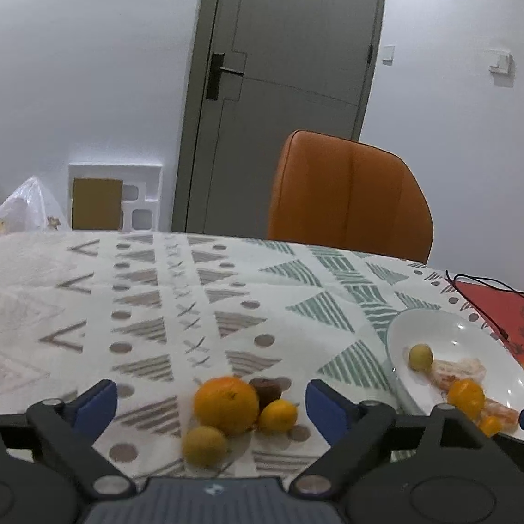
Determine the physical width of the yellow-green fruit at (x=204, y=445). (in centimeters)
The width across the yellow-green fruit at (x=204, y=445) works out to 2.9 cm.
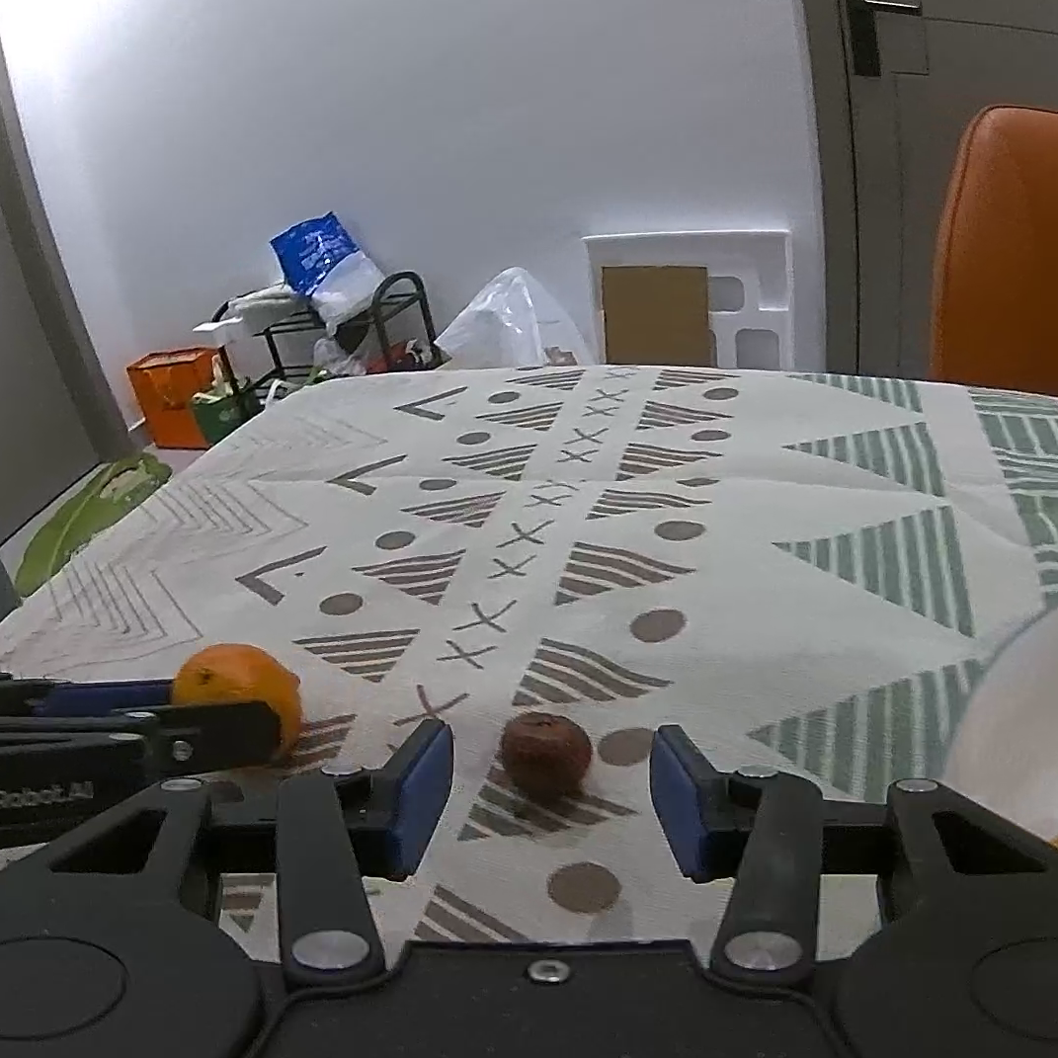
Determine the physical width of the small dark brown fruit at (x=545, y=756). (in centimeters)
The width across the small dark brown fruit at (x=545, y=756) works out to 2.6 cm.
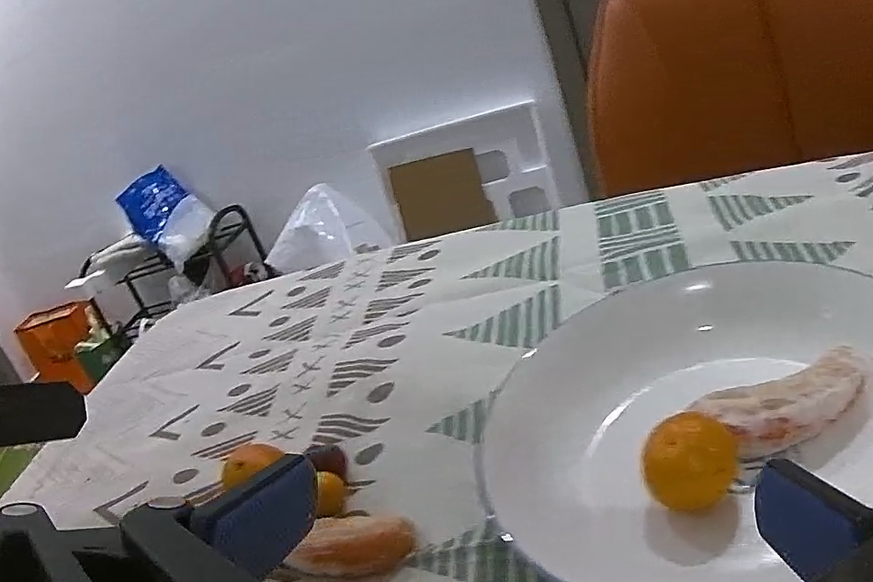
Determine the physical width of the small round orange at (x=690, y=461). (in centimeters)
The width across the small round orange at (x=690, y=461) works out to 3.8 cm.
